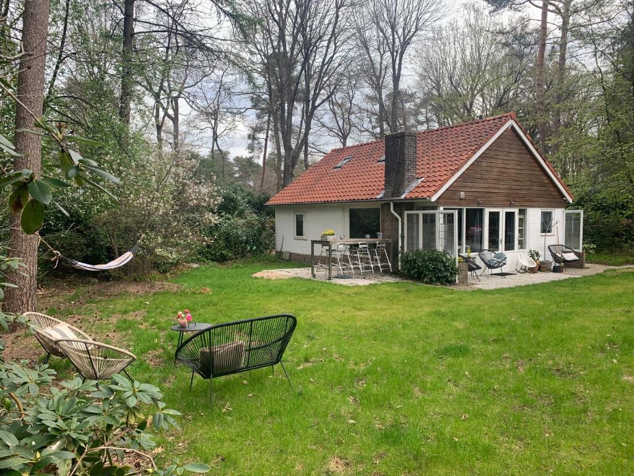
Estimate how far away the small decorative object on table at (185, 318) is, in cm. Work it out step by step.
Edges: (184, 309), (184, 327)
True span ≈ 23.8 cm
Span in pixels = 327 - 309 = 18 px
Focal length ≈ 410 px
Distance = focal length · true span / span in pixels = 410 · 23.8 / 18 = 542.1 cm
